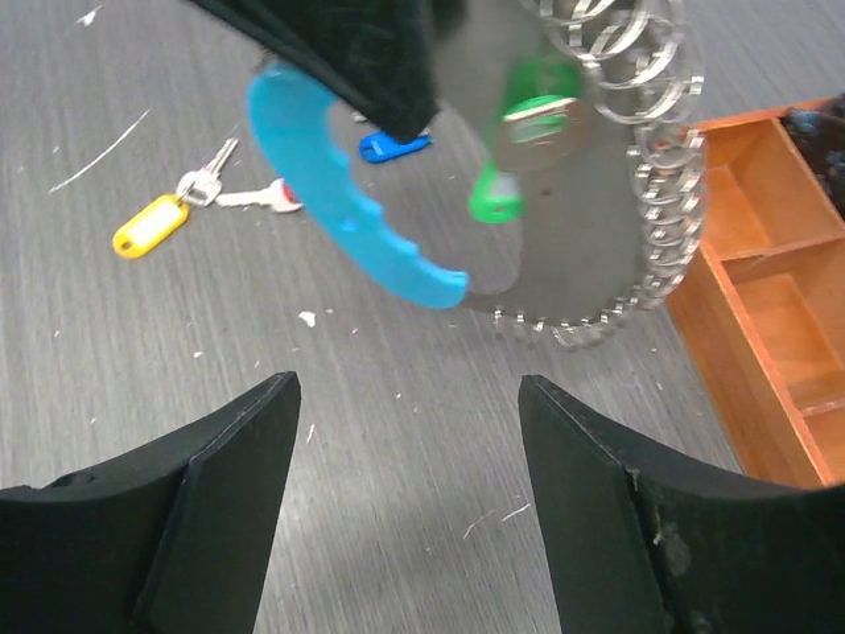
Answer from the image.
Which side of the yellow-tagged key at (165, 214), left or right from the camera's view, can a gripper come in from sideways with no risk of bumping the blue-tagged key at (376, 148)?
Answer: left
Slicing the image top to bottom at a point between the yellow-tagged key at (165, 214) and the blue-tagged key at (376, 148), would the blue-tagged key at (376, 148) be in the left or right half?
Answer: right
